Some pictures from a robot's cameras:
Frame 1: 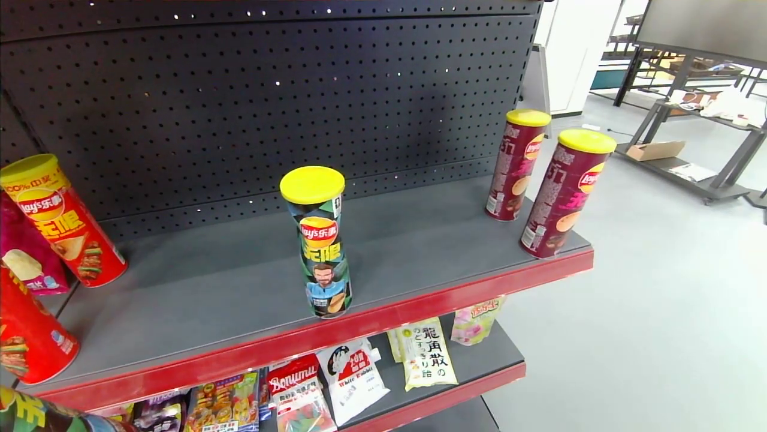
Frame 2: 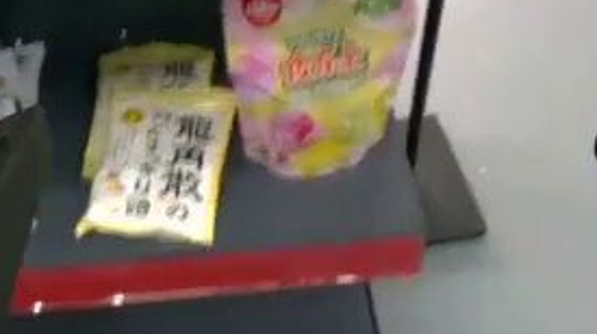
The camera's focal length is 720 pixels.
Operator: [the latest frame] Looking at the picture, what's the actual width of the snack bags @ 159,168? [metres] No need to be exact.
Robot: 0.12 meters.
